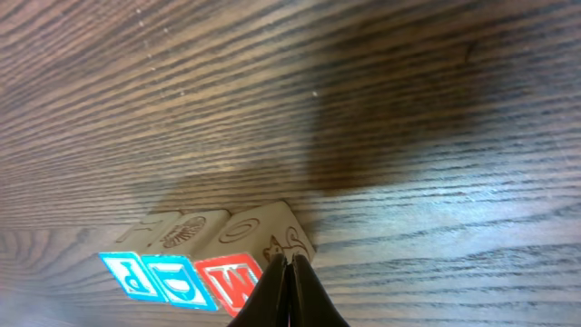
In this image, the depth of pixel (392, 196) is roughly 100 mm.
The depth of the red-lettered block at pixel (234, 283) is 105 mm.
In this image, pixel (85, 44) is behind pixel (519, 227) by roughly 32 mm.
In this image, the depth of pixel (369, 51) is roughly 82 mm.
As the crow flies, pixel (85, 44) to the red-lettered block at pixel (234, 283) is 114 mm.
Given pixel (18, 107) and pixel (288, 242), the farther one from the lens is pixel (18, 107).
